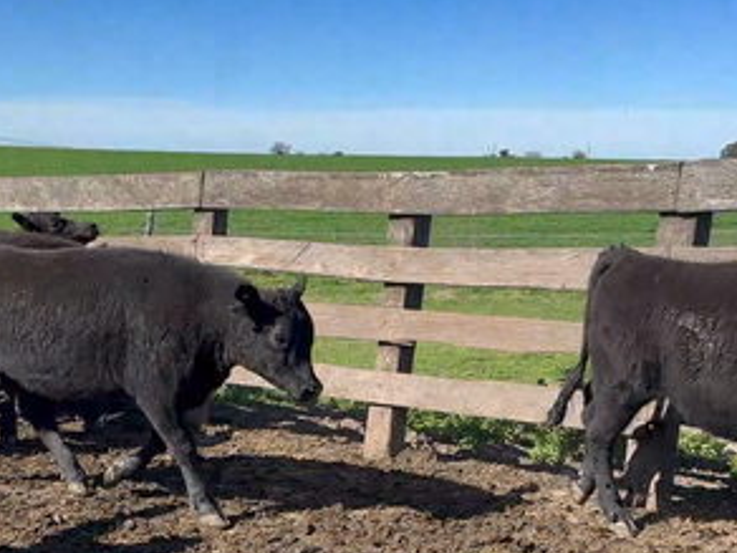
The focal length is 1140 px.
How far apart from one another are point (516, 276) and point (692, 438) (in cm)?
214

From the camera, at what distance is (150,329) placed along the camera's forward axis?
24.2 feet

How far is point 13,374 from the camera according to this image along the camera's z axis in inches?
302

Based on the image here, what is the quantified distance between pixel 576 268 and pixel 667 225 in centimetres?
67

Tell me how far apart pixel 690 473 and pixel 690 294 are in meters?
2.11

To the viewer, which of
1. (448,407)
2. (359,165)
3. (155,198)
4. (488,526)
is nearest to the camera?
(488,526)

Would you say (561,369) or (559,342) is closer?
(559,342)

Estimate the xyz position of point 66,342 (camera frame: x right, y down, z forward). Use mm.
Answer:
(-1986, 433, 7499)

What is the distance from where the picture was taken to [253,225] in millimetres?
40763

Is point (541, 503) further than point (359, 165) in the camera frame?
No

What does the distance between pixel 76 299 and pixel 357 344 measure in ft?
33.8

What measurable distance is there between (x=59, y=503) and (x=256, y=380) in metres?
4.04

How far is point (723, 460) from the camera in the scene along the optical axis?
8.61 m

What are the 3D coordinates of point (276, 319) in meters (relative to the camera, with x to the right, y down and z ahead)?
(-0.61, 0.29, 7.54)

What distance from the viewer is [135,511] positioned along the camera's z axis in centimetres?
727

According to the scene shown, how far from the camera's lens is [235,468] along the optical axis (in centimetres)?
851

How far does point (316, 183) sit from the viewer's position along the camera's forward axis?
365 inches

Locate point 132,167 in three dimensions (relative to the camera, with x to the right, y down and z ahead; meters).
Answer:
(-16.40, -7.52, 79.68)

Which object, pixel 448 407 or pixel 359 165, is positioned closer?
pixel 448 407

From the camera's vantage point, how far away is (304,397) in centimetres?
759

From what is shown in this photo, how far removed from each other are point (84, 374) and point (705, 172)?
4262mm

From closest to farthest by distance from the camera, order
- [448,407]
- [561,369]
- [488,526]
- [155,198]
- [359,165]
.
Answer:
[488,526]
[448,407]
[155,198]
[561,369]
[359,165]

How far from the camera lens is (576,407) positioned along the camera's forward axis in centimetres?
807
